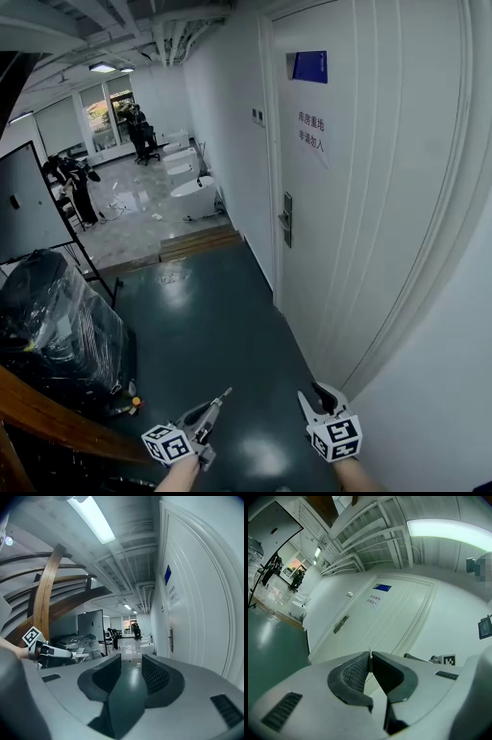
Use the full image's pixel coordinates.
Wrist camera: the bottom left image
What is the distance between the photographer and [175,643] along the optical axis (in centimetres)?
66.6

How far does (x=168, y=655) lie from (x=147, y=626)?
395.1 centimetres

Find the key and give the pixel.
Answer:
(81, 655)

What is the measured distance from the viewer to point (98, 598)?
2806 millimetres

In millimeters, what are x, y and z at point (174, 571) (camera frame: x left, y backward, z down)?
(-476, -505, -439)

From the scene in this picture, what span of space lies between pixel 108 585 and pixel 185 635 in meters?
2.022

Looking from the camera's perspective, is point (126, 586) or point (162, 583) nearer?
point (162, 583)

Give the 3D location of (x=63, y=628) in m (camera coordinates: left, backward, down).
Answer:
(1.814, -1.948, 0.321)

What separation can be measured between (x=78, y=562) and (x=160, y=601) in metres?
1.736

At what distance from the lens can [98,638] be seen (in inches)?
80.02

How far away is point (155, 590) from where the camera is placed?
1.765 meters

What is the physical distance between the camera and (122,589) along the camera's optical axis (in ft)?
7.890

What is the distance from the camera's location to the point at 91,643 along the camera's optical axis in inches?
49.08

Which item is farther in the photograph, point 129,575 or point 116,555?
point 129,575

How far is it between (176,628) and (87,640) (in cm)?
133.6

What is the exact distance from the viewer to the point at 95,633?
2.088m

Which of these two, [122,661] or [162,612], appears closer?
[162,612]

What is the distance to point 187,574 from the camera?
31.6 centimetres
